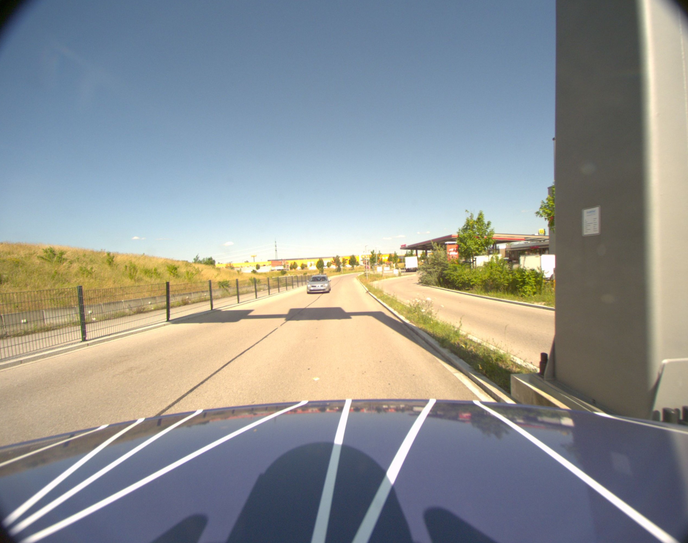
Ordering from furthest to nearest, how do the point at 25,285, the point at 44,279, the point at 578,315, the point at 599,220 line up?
1. the point at 44,279
2. the point at 25,285
3. the point at 578,315
4. the point at 599,220

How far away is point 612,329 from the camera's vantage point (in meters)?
1.71

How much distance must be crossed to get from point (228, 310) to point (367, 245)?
80.2 ft

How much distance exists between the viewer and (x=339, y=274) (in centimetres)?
7291

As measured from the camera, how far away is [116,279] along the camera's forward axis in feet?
61.6

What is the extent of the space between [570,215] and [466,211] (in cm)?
1675

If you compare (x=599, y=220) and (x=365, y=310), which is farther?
(x=365, y=310)

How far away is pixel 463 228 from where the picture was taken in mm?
16796

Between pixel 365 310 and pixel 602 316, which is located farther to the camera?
pixel 365 310

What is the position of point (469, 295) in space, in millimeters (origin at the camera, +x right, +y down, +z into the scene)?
(6637, 1274, 13026)

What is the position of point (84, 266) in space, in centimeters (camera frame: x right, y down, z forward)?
(-2138, -42, 2089)

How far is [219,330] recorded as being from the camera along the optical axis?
310 inches

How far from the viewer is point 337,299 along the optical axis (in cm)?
1562

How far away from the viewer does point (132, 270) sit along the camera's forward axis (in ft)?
63.7

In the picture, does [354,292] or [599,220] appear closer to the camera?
[599,220]

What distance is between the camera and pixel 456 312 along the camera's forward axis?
923 cm

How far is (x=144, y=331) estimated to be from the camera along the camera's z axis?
781cm

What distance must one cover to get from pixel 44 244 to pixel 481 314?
3605cm

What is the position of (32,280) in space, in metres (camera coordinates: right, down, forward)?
(-17.87, 0.54, 14.60)

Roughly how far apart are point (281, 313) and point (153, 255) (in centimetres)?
3082

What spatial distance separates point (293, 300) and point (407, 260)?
126 ft

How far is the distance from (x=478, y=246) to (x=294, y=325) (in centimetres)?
1330

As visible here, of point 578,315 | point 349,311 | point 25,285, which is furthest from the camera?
point 25,285
